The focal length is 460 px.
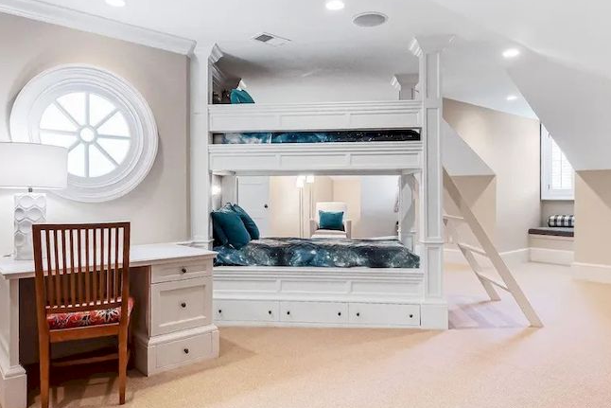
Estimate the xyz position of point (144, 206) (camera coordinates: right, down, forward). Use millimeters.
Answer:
(-1280, 11, 3612)

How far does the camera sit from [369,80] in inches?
203

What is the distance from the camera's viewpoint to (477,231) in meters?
3.98

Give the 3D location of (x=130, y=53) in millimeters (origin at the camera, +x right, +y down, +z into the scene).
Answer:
(-1375, -1189, 3461)

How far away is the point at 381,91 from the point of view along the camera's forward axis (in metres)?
5.58

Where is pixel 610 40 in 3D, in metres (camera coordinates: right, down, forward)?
(1.98, -1.07, 2.91)

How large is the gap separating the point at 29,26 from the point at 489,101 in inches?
218

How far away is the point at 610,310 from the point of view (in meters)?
4.43

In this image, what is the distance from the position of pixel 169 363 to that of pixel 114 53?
2.27 meters

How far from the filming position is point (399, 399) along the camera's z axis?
2572mm

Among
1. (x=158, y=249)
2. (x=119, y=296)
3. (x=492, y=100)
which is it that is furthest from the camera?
(x=492, y=100)

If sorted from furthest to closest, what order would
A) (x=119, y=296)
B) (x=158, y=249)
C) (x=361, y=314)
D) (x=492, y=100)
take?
(x=492, y=100)
(x=361, y=314)
(x=158, y=249)
(x=119, y=296)

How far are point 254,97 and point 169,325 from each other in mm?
3608

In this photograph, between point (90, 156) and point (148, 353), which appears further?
point (90, 156)

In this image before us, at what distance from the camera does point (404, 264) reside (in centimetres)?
386

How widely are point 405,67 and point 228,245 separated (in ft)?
8.13

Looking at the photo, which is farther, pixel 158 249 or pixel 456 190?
pixel 456 190

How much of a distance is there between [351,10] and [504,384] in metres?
2.55

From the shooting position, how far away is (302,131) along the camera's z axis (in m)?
3.85

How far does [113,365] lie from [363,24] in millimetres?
2954

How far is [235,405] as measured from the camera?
8.11 ft

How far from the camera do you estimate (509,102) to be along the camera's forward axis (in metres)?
6.29
